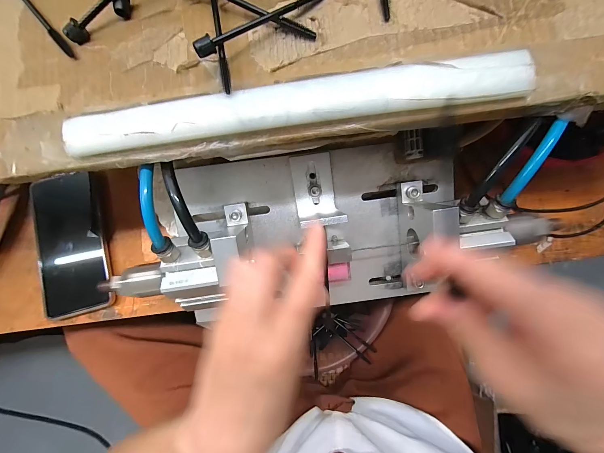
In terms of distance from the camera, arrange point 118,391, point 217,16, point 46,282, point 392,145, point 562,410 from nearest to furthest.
point 562,410 < point 217,16 < point 392,145 < point 46,282 < point 118,391

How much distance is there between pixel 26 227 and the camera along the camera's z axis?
312 millimetres

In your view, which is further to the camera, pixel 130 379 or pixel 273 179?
pixel 130 379

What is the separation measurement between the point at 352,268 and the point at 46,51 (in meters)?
0.303

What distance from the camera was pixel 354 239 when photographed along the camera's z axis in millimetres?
265

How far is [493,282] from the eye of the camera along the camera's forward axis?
0.371 ft

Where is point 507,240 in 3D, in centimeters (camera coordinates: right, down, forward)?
(16.1, 1.1, 20.2)

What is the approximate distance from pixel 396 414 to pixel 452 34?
0.425m

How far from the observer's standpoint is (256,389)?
0.138 m

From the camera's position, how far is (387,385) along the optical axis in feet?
1.314

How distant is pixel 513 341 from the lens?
0.393 ft

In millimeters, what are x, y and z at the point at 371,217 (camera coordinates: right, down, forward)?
(70, -9, 261)

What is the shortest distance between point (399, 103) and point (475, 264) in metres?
0.102

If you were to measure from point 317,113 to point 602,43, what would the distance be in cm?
18.7

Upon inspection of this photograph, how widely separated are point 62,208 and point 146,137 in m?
0.240

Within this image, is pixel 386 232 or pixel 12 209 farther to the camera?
pixel 12 209

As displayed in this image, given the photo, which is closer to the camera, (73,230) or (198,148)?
(198,148)

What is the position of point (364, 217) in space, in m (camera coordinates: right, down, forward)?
(0.064, -0.009, 0.261)

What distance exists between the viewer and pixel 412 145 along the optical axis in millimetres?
228

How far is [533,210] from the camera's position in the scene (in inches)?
11.75

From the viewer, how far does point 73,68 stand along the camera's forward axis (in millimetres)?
184

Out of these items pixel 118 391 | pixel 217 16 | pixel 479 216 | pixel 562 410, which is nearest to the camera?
pixel 562 410

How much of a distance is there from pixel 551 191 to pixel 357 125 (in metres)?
0.284
